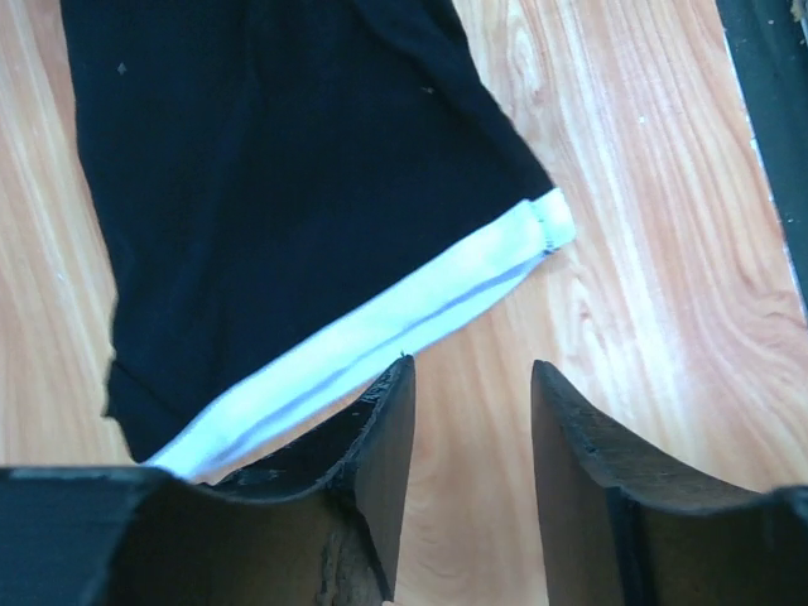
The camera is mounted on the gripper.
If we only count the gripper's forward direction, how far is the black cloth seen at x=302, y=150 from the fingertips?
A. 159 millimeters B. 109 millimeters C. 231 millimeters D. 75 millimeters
B. 109 millimeters

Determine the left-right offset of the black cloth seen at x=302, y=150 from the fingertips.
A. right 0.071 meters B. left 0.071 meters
B. left 0.071 meters

